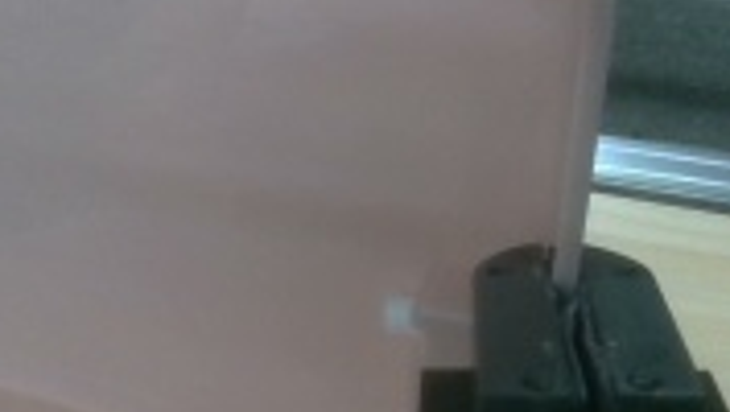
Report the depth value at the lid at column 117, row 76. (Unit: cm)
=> Approximately 17.9 cm.
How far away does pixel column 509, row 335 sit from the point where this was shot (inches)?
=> Approximately 3.4 in.
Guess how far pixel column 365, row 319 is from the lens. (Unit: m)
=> Approximately 0.173 m.
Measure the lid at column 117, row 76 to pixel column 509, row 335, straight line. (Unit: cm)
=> Approximately 11.6 cm.
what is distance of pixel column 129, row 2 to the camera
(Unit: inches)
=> Approximately 6.8 in.
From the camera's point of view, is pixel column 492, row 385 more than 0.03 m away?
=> Yes.
